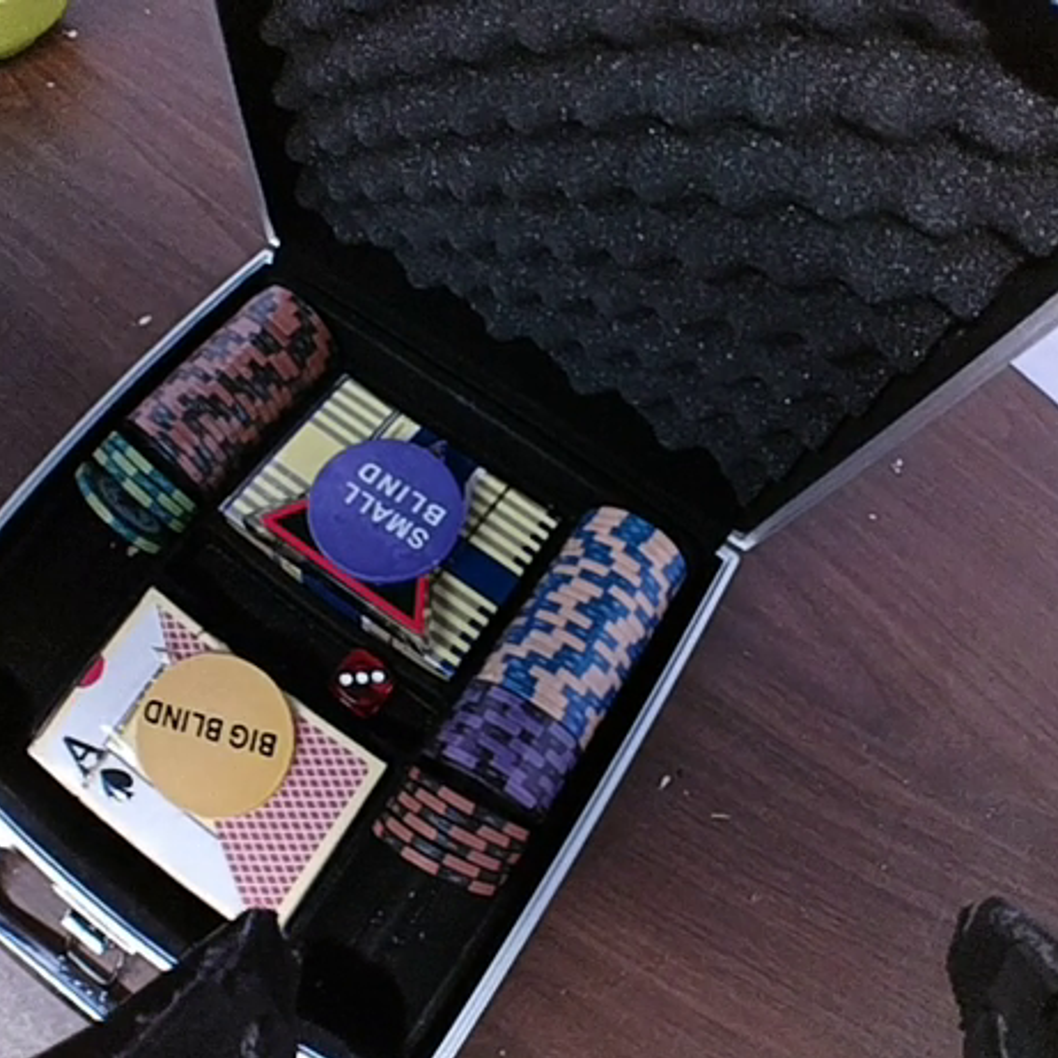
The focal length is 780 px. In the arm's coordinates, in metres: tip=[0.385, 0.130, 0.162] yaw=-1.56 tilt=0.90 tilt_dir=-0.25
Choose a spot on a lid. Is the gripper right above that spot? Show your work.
Lid: pixel (724, 239)
Spot straight below the gripper: (495, 926)
Offset right in the image: about 0.027 m
Offset up in the image: about 0.141 m
Image right, in the arm's axes = (cos(yaw), sin(yaw)) = (cos(-1.56), sin(-1.56)) = (0.011, -1.000)
Image up, in the arm's axes = (-sin(yaw), cos(yaw)) = (1.000, 0.011)
Move = offset right * image right + offset up * image up = 0.027 * (0.011, -1.000) + 0.141 * (1.000, 0.011) = (0.141, -0.025) m
New position = tip + move = (0.385, 0.130) + (0.141, -0.025) = (0.526, 0.105) m
Distance to move = sqrt(0.141^2 + (-0.025)^2) = 0.143 m
Lined up (within 0.02 m)? 0.143 >= 0.02, so no
